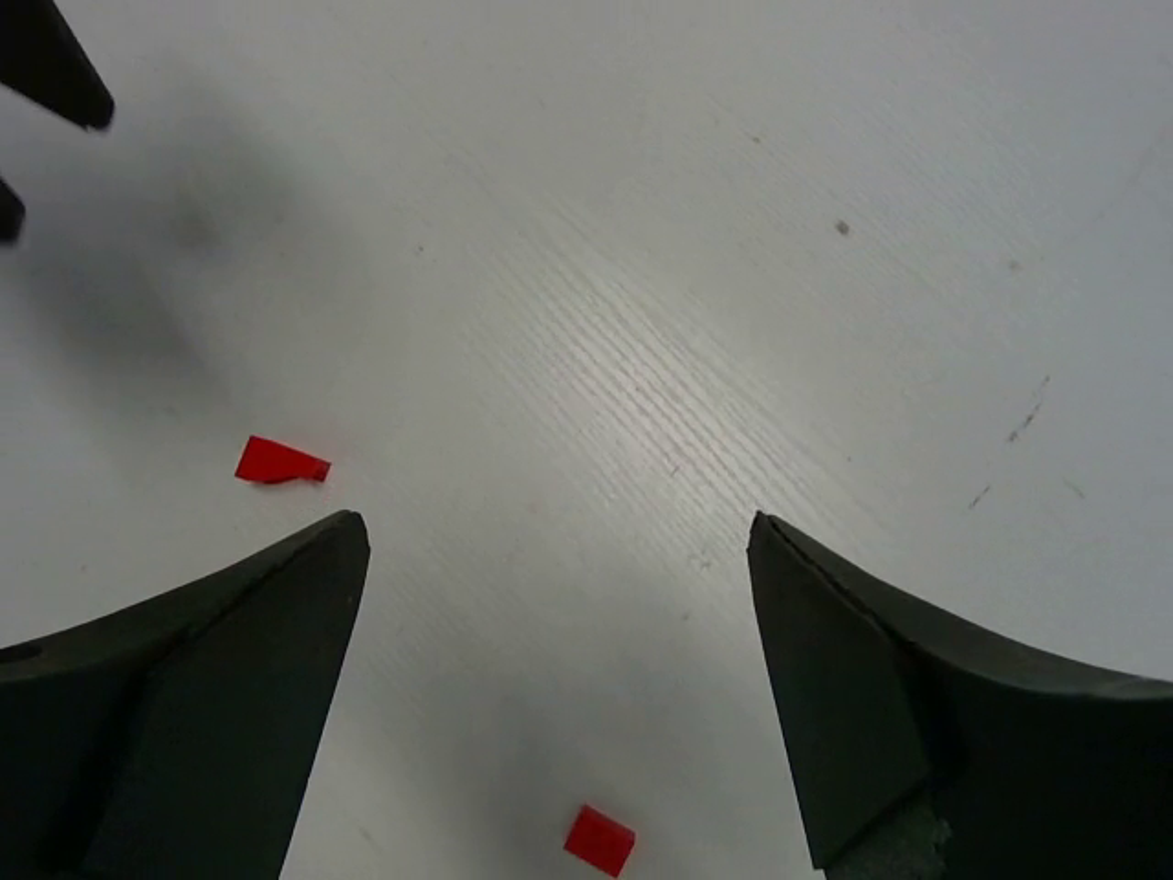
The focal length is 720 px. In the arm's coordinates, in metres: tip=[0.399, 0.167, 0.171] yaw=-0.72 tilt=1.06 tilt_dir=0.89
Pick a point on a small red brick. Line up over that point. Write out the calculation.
Small red brick: at (600, 842)
Where the gripper would land: (594, 555)
Gap right in the image ≈ 0.004 m
Gap up in the image ≈ -0.112 m
Image right, in the arm's axes = (cos(yaw), sin(yaw)) = (cos(-0.72), sin(-0.72)) = (0.752, -0.659)
Image up, in the arm's axes = (-sin(yaw), cos(yaw)) = (0.659, 0.752)
Move = gap right * image right + gap up * image up = 0.004 * (0.752, -0.659) + (-0.112) * (0.659, 0.752) = (-0.071, -0.087) m
New position = tip + move = (0.399, 0.167) + (-0.071, -0.087) = (0.328, 0.080) m
Distance to move = sqrt((-0.071)^2 + (-0.087)^2) = 0.112 m
Lined up before the move (within 0.02 m)? 0.112 >= 0.02, so no
